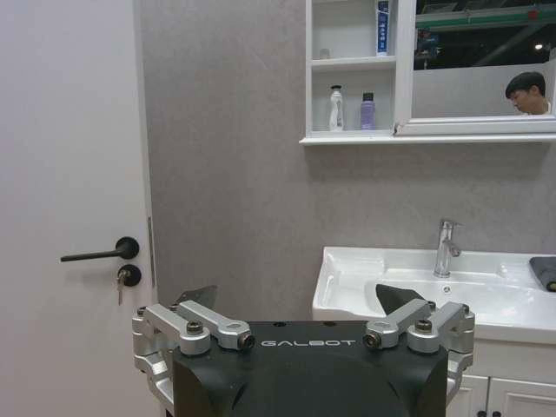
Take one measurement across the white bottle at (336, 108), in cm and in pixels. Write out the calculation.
Actual span ≈ 14.3 cm
Edge pixels: (336, 85), (336, 130)
Span in the image = 130 - 85 = 45 px
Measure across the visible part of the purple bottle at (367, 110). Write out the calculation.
Actual span ≈ 11.5 cm
Edge pixels: (367, 92), (367, 129)
Span in the image = 129 - 92 = 37 px
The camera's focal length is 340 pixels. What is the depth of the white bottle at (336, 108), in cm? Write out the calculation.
Distance = focal length · actual span / span in the image = 340 · 14.3 / 45 = 108.0 cm
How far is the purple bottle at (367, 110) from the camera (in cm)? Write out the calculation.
Distance = focal length · actual span / span in the image = 340 · 11.5 / 37 = 105.7 cm
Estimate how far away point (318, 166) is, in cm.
117.8
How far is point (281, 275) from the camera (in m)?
1.268
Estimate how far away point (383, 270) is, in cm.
113.3
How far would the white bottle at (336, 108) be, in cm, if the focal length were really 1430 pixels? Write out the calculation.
Distance = focal length · actual span / span in the image = 1430 · 14.3 / 45 = 454.4 cm
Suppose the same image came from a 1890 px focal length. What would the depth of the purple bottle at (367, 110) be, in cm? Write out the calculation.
Distance = focal length · actual span / span in the image = 1890 · 11.5 / 37 = 587.4 cm
